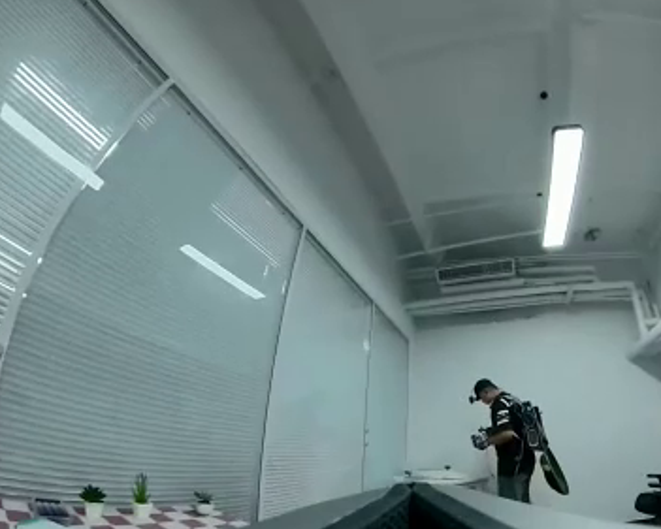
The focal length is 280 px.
Seen from the camera, the spot at column 594, row 258 lies at a depth of 244 cm.
Comparing the spot at column 338, row 245 and the spot at column 196, row 144, the more distant object is the spot at column 338, row 245.
From the lens, the spot at column 535, row 309 is about 283 cm away.
Between the spot at column 528, row 467 and the spot at column 562, row 354, the one closer to the camera is the spot at column 528, row 467.
The spot at column 149, row 388 has a depth from the camera of 90 cm.
From the spot at column 528, row 467 to the spot at column 535, row 309 it is 204 cm.
